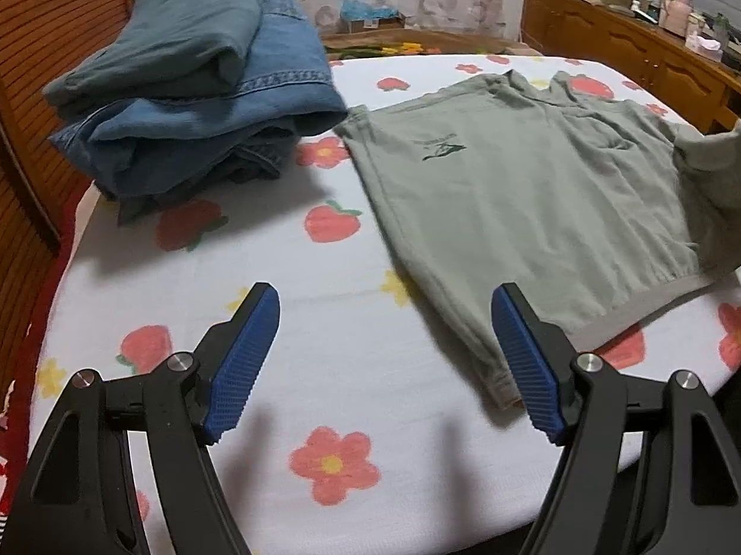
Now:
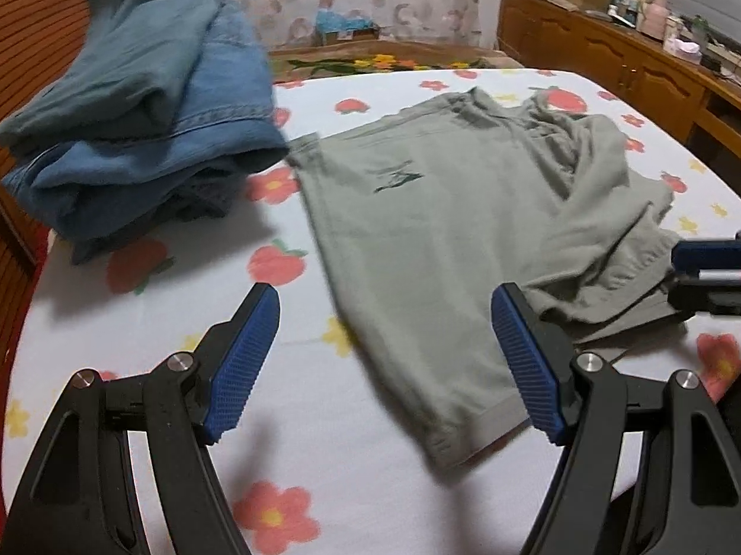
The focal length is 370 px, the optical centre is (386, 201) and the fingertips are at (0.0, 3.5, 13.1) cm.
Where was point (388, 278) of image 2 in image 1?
[441, 236]
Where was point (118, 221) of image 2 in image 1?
[172, 179]
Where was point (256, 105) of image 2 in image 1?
[316, 71]
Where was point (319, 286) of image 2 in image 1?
[375, 242]
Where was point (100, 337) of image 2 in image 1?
[148, 294]
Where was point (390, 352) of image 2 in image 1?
[450, 297]
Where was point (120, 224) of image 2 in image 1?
[174, 182]
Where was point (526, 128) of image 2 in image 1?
[559, 109]
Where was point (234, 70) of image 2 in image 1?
[292, 40]
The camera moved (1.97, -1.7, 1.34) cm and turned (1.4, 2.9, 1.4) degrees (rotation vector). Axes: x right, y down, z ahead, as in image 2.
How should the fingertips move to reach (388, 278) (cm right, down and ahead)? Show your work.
Same point in image 1: (441, 236)
Lens distortion: small
With the camera's turn undone = (441, 236) rotated by (-1.4, -2.9, -1.4) degrees = (423, 244)
Parallax in x = 423 - 388 = 35 px
Pixels from centre = 423 - 386 = 37 px
Depth = (focal length · move right - pixels from centre · move ahead) / parallax = (370 · 1.97 - 37 · 1.34) / 35 = (728.9 - 49.58) / 35 = 679.32 / 35 = 19.4 cm
Right of the camera ≈ 0.1 cm
Down from the camera ≈ 4.2 cm
From the fingertips = (right, down, depth) - fingertips = (0.1, 4.2, 19.4) - (0.0, 3.5, 13.1) = (0.1, 0.7, 6.3) cm
Would closing now pinch that exact spot? no
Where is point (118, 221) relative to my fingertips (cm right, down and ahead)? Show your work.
Same point in image 1: (172, 179)
Lens distortion: too large to triangulate
Estimated depth ≈ 17.2 cm
Right of the camera ≈ -15.5 cm
Down from the camera ≈ 1.2 cm
From the fingertips = (right, down, depth) - fingertips = (-15.5, 1.2, 17.2) - (0.0, 3.5, 13.1) = (-15.5, -2.3, 4.1) cm
Would closing now pinch that exact spot? no
